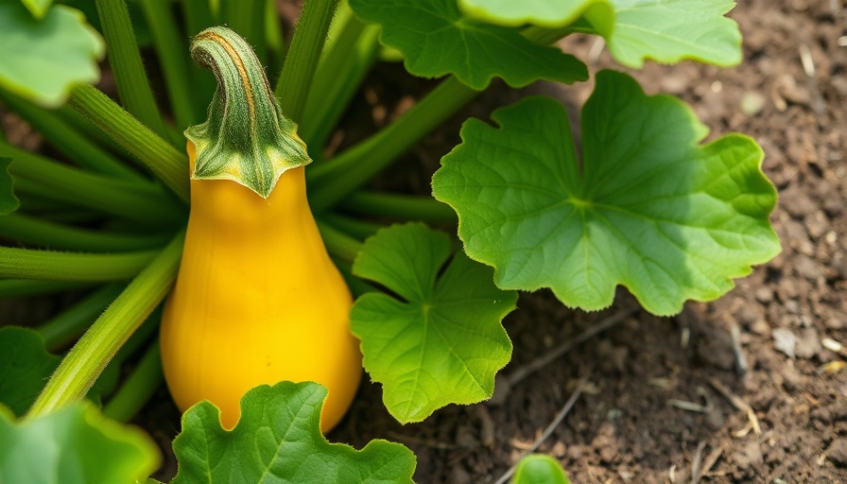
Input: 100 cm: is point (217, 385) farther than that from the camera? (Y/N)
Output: N
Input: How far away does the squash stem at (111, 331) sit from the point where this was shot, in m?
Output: 0.570
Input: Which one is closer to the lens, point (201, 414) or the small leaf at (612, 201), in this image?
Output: point (201, 414)
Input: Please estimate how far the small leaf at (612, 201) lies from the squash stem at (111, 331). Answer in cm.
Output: 23.5
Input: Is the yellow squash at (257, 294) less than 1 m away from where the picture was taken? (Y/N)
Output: Y
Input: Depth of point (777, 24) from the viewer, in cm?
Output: 79.3
